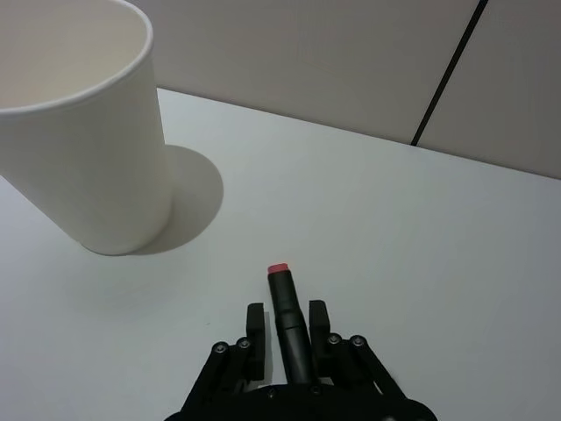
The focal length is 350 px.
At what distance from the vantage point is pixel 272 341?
0.17 metres

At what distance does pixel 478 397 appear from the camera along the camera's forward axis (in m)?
0.16

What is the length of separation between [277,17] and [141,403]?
0.22 metres

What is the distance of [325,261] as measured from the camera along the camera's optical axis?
7.90 inches

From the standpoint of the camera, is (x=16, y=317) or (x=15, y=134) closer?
(x=15, y=134)

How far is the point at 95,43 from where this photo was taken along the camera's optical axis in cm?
15.5

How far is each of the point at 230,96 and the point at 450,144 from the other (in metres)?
0.17

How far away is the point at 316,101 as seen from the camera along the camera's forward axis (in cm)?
25.4

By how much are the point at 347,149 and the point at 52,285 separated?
0.21 m

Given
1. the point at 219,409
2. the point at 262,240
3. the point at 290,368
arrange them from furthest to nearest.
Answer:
1. the point at 262,240
2. the point at 290,368
3. the point at 219,409

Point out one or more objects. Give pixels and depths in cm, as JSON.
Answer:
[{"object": "pen", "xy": [282, 294], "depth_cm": 16.3}]

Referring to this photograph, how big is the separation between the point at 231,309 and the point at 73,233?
0.09 m

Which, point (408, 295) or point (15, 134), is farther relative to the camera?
point (408, 295)

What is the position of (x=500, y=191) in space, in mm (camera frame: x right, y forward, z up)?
(153, 238, 13)

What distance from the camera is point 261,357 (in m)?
0.14

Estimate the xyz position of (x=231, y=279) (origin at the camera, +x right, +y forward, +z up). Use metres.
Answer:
(-0.026, 0.190, -0.038)

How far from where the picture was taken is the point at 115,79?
0.370 feet

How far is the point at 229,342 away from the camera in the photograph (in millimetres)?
167
